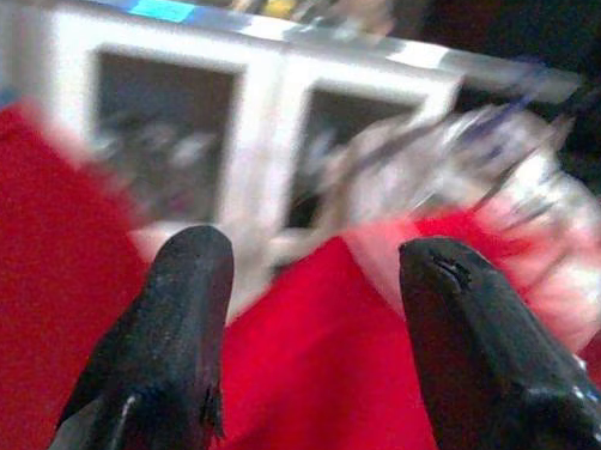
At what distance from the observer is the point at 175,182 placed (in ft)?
3.167

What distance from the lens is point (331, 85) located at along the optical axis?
906mm

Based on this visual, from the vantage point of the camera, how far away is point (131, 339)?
2.50 inches

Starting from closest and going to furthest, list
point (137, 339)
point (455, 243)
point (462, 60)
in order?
point (137, 339), point (455, 243), point (462, 60)

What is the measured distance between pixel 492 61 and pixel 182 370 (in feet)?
2.010

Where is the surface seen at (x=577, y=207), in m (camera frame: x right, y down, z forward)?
(0.322, -0.020, 0.583)

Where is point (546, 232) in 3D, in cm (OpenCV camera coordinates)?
(29.2, 0.9, 59.4)

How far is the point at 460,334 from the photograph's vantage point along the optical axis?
2.81 inches

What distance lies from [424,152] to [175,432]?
625mm

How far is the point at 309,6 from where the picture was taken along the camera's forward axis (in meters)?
1.136

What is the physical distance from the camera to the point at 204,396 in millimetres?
68

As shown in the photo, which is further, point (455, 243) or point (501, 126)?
point (501, 126)

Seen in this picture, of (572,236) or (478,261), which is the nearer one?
(478,261)

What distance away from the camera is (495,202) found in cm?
59.2

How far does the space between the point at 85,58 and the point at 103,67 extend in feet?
0.110

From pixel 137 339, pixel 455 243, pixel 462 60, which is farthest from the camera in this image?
pixel 462 60

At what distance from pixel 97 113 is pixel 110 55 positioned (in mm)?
99

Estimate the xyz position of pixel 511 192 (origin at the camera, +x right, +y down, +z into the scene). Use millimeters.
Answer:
(249, -39, 589)

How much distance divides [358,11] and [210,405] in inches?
48.80

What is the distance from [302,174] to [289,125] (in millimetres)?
135

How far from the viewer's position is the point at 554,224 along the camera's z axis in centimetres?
59.0

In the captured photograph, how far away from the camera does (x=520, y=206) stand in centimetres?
59.1

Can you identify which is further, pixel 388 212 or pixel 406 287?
pixel 388 212
